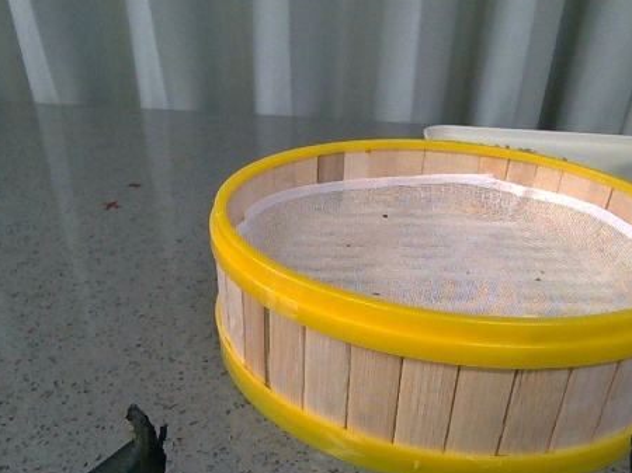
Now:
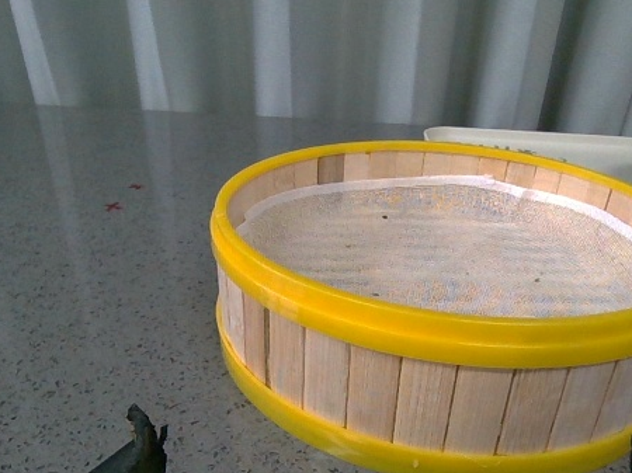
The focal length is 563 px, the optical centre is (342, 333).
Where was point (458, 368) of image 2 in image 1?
[460, 368]
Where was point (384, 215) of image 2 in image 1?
[384, 214]
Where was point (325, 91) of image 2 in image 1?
[324, 90]
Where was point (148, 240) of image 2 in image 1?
[147, 239]
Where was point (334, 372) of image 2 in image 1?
[335, 372]
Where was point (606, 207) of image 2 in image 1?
[607, 205]
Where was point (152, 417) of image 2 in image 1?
[151, 417]
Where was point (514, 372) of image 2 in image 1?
[516, 373]
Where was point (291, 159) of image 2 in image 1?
[291, 157]
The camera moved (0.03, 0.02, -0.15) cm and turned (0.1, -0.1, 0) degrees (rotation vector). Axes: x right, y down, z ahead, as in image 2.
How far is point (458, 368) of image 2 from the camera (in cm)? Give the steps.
Same point in image 1: (460, 368)
Lens distortion: small
Corrected for the turn = (460, 368) rotated by (-0.1, 0.1, 0) degrees = (461, 369)
Disparity in x = 461 - 458 = 3 px, too small to triangulate
Depth ≈ 17.5 cm
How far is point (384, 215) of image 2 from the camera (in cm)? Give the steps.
Same point in image 1: (384, 214)
Lens distortion: small
Corrected for the turn = (384, 214) rotated by (-0.1, 0.1, 0) degrees = (385, 215)
Disparity in x = 385 - 384 = 1 px, too small to triangulate
Depth ≈ 34.6 cm
